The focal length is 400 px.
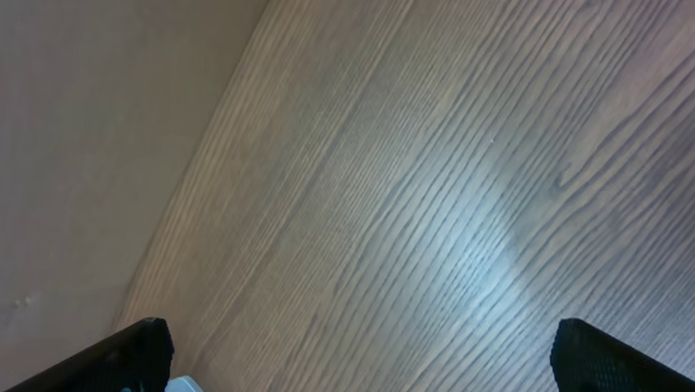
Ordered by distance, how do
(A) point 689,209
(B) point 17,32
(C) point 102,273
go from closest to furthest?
(A) point 689,209 → (B) point 17,32 → (C) point 102,273

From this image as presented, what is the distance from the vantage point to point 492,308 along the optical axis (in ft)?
1.165

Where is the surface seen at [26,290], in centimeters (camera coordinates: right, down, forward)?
(-35.6, 10.5, 45.0)

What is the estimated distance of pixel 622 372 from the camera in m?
0.069

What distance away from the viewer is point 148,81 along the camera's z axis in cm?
41.9

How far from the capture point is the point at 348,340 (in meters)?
0.418

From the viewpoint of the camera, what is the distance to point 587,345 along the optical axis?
3.16 inches

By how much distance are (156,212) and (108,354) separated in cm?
50.3

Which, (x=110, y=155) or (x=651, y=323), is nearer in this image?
(x=651, y=323)

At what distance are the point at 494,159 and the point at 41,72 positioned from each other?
0.398m

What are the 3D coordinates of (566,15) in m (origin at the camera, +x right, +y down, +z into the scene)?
(0.186, -0.153, 0.333)

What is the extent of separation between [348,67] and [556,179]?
232 millimetres

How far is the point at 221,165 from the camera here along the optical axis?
501 millimetres

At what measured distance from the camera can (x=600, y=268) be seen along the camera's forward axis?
319 millimetres

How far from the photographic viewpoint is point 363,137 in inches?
16.36

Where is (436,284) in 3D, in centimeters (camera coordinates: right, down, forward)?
(8.5, 8.4, 37.8)

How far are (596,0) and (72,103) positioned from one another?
1.542 ft

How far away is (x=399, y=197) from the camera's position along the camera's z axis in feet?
1.301

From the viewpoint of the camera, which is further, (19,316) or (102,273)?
(102,273)

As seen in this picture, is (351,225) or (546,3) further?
(351,225)

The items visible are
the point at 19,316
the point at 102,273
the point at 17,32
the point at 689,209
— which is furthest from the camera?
the point at 102,273

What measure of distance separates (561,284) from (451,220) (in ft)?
0.347

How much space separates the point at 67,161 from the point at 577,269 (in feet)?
1.590
